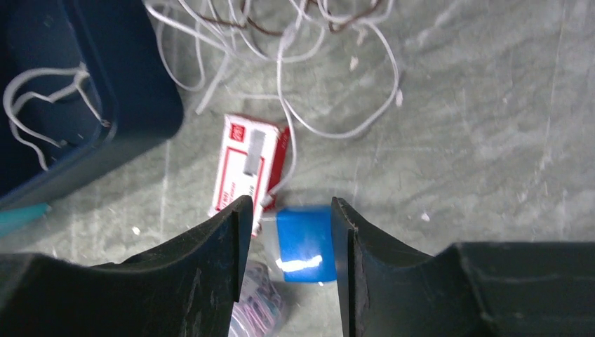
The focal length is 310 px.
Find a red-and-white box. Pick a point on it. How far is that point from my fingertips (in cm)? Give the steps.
Where the fingertips would meet: pixel (291, 205), depth ~ 14.9 cm
Red-and-white box: pixel (255, 140), depth ~ 18.2 cm
Forward = object depth - fingertip depth = 18.2 - 14.9 = 3.3 cm
Right of the fingertips ~ -2.3 cm
Down from the fingertips ~ -3.4 cm
Distance = sqrt(forward**2 + right**2 + down**2) = sqrt(3.3**2 + (-2.3)**2 + (-3.4)**2) = 5.3 cm
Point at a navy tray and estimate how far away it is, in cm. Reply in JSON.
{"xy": [58, 33], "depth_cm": 24.7}
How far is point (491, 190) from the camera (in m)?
0.156
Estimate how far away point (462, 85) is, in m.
0.153
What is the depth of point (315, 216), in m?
0.171
